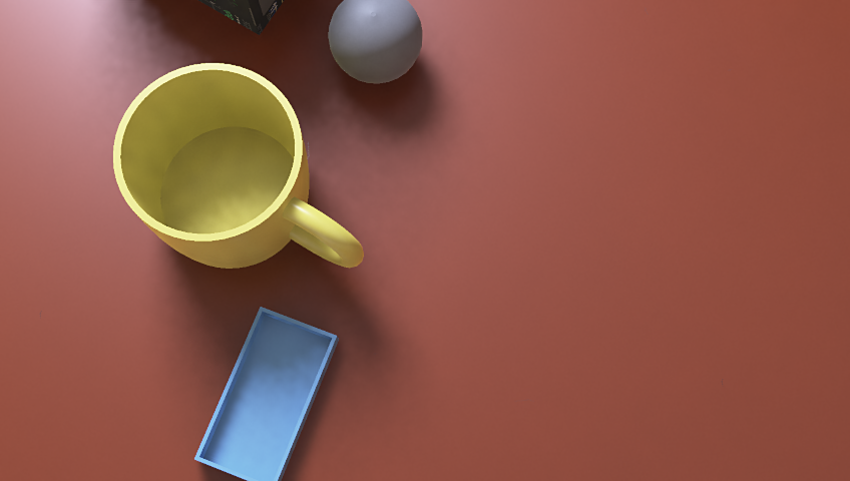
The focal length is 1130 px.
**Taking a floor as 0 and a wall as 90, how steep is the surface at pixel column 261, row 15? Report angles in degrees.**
90

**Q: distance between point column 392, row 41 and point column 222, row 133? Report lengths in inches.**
3.6

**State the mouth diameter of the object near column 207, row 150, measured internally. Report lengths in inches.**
2.8

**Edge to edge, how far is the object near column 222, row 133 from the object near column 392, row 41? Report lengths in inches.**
1.5

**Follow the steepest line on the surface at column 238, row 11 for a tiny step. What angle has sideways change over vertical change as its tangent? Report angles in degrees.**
0

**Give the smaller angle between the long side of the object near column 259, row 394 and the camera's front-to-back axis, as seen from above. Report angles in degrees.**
22

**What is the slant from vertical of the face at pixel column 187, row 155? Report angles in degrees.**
90

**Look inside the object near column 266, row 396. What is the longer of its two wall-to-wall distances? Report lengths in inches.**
2.6

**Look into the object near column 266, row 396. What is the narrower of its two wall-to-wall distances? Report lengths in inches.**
1.3

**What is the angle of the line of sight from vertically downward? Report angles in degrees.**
16

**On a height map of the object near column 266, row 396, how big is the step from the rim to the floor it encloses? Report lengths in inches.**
0.3

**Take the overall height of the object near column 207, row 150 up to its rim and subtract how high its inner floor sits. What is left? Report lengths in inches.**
2.2

